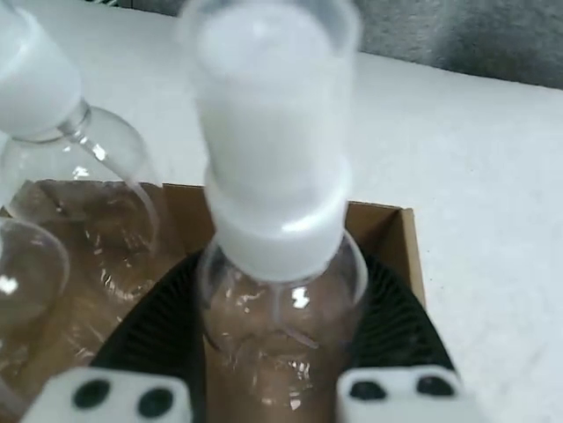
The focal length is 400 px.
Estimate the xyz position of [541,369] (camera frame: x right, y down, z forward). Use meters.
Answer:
(0.105, 0.066, 0.165)

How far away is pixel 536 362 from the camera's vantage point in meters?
0.167

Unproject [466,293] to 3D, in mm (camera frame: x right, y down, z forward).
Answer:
(83, 38, 187)

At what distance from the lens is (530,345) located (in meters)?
0.171

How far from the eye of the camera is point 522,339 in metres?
0.173

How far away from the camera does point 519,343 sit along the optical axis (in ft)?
0.563

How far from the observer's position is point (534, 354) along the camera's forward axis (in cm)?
16.9

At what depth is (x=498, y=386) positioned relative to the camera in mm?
159

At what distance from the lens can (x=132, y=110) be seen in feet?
0.894

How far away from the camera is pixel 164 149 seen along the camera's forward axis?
0.816 ft

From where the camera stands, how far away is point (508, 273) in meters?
0.195

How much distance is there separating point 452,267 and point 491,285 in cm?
1.9

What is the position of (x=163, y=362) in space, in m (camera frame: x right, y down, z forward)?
(-0.028, 0.033, 0.087)

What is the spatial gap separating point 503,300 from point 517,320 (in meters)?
0.010

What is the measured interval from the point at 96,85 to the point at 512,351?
0.306 metres
